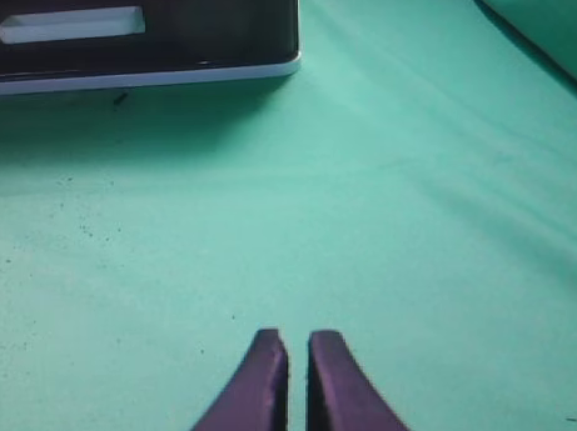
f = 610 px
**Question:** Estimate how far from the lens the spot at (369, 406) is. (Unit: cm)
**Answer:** 8.8 centimetres

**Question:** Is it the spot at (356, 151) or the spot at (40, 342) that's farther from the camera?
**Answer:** the spot at (356, 151)

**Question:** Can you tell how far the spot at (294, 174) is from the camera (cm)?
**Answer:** 37.6 centimetres

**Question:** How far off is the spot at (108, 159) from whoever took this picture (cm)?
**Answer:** 40.6 centimetres

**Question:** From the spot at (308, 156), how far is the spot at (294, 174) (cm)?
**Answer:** 2.0 centimetres

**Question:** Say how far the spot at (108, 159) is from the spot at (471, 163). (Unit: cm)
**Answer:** 23.2 centimetres

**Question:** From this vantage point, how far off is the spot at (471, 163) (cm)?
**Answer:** 37.0 centimetres

